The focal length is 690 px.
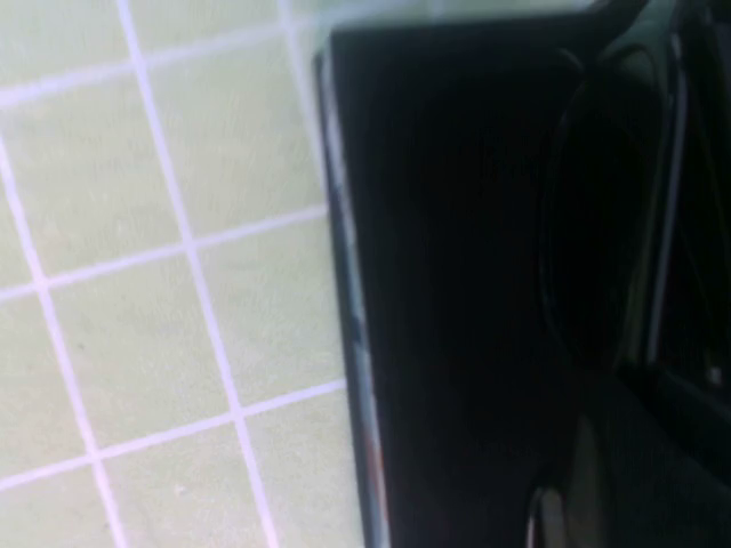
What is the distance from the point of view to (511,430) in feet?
0.590

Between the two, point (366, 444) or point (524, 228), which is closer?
point (524, 228)

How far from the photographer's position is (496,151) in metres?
0.174

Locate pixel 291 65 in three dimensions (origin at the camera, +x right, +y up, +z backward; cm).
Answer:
(-1.9, 6.0, -18.7)

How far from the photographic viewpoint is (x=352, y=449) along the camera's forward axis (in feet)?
0.652

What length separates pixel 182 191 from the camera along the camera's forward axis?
187 mm

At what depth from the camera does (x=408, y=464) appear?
18.1cm

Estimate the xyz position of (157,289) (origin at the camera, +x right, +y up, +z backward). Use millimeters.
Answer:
(-56, 0, -189)

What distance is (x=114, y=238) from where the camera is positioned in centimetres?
18.7

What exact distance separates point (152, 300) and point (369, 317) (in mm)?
60

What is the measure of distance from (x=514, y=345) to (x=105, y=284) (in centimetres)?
11.0

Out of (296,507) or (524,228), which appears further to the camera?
(296,507)

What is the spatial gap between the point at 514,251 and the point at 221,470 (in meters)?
0.101

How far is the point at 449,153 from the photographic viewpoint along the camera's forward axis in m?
0.175

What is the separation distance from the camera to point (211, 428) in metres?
0.194

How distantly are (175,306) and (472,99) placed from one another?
0.315 feet
